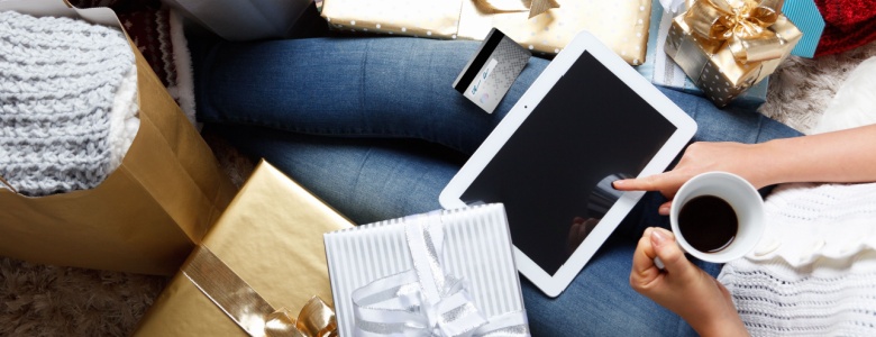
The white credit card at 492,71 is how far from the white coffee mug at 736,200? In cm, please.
30.0 centimetres
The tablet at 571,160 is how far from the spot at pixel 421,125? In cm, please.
17.5 centimetres
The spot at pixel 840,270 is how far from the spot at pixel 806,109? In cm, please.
37.7 centimetres
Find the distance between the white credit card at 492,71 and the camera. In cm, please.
103.1 centimetres
